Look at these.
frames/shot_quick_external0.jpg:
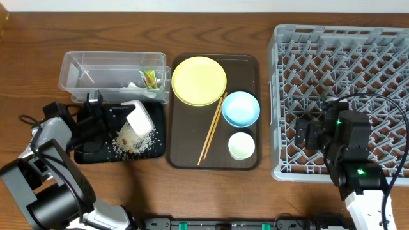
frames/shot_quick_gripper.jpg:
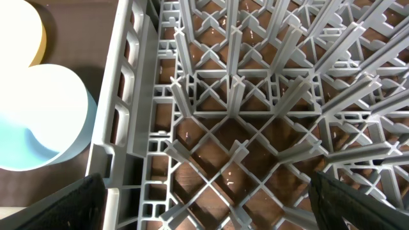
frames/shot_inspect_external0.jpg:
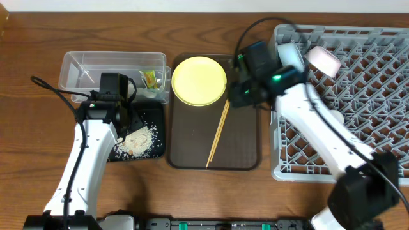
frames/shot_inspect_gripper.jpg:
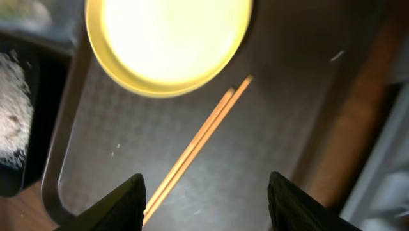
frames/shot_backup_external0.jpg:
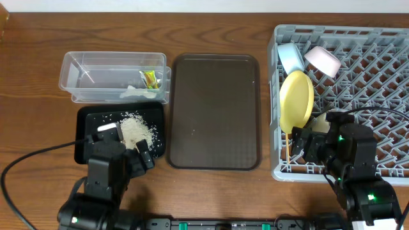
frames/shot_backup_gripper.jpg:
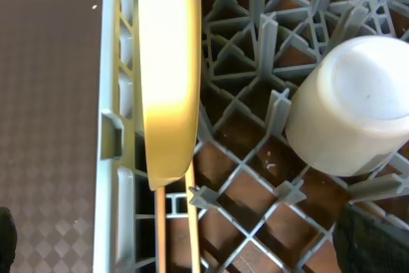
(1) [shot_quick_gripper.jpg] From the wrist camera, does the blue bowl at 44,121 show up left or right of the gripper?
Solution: Left.
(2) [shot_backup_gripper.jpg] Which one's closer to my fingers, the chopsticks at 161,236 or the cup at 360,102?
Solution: The cup.
